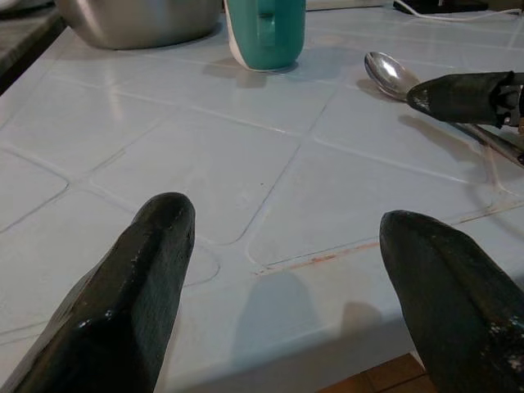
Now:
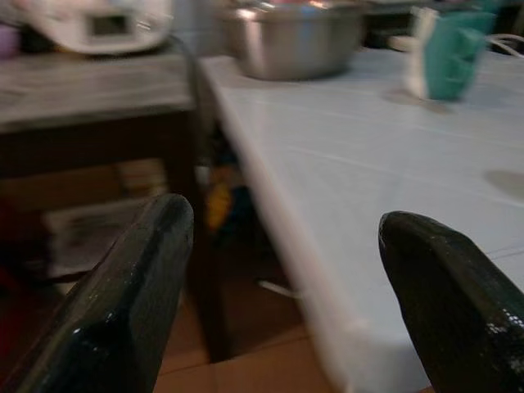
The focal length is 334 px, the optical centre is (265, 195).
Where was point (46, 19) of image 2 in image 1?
out of view
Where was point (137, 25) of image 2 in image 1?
out of view
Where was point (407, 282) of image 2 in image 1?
on the gripper
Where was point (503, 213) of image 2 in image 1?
hidden
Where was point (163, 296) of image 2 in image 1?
on the gripper
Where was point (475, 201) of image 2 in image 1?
hidden
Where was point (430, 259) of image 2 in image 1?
on the gripper
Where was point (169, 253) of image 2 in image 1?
on the gripper
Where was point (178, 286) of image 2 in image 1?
on the gripper
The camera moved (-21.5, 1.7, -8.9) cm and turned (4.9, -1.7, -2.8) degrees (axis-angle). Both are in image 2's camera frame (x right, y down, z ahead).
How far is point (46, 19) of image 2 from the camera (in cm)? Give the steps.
Match in image 1: out of view, so can't triangulate
Depth ≈ 88.4 cm
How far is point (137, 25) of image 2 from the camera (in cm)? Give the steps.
Match in image 1: out of view, so can't triangulate
Depth ≈ 78.0 cm
